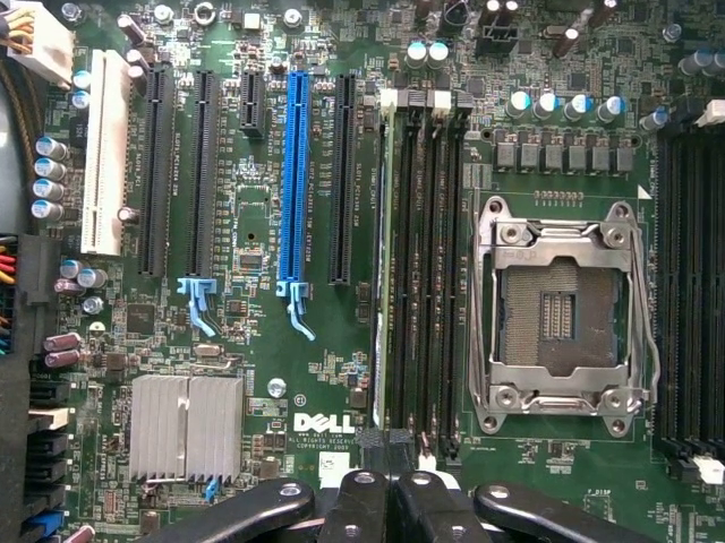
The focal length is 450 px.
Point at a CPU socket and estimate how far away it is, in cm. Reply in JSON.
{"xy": [560, 294], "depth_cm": 19.5}
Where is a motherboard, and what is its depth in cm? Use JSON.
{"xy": [343, 225], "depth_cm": 19.5}
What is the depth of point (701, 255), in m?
0.198
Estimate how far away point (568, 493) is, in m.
0.195
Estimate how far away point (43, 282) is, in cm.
18.4
